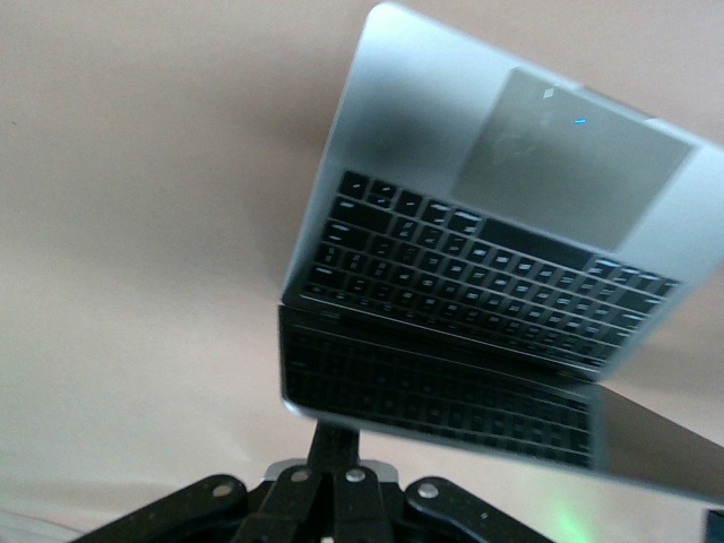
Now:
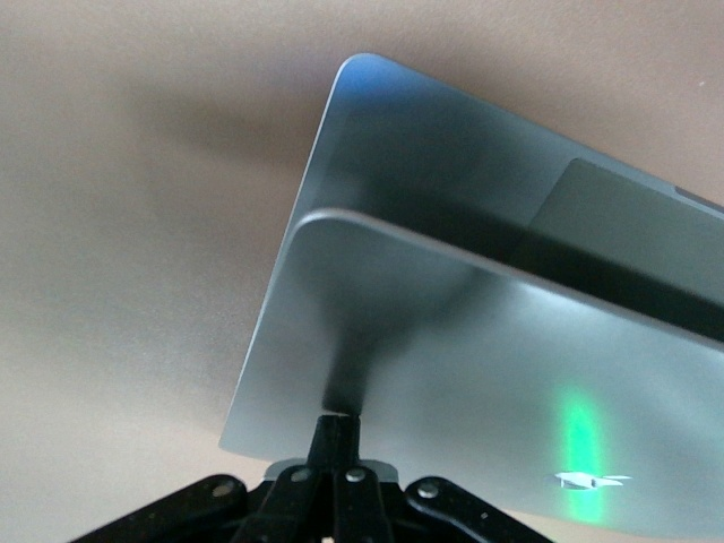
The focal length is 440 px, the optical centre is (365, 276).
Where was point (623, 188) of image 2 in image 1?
[546, 87]
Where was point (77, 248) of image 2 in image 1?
[195, 142]
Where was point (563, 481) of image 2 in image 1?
hidden
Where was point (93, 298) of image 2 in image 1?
[200, 181]
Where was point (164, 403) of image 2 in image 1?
[240, 268]
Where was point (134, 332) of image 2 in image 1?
[225, 207]
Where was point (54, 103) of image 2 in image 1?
[194, 40]
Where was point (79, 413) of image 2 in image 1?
[179, 280]
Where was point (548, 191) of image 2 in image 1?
[498, 91]
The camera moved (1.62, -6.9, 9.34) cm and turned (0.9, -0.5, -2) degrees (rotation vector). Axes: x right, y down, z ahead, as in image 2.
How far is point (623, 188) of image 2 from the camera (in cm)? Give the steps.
Match in image 1: (546, 87)
Lens distortion: small
With the camera's turn undone = (546, 87) rotated by (-0.9, 0.5, 2) degrees = (556, 101)
Shift in y = 101 - 188 = -87 px
Pixels from centre = 101 - 276 = -175 px
Depth = (focal length * move down - pixels from centre * move ahead) / shift = (440 * (-6.9) - (-175) * 9.34) / (-87) = (-3036 - (-1634.5)) / (-87) = -1401.5 / (-87) = 16.1 cm
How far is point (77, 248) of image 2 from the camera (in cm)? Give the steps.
Match in image 1: (195, 142)
Lens distortion: small
With the camera's turn undone = (195, 142) rotated by (-0.9, 0.5, 2) degrees = (205, 144)
Shift in x = 205 - 77 = 128 px
Pixels from centre = 205 - 365 = -160 px
Depth = (focal length * move right - pixels from centre * move ahead) / shift = (440 * 1.62 - (-160) * 9.34) / 128 = (712.8 - (-1494.4)) / 128 = 2207.2 / 128 = 17.2 cm
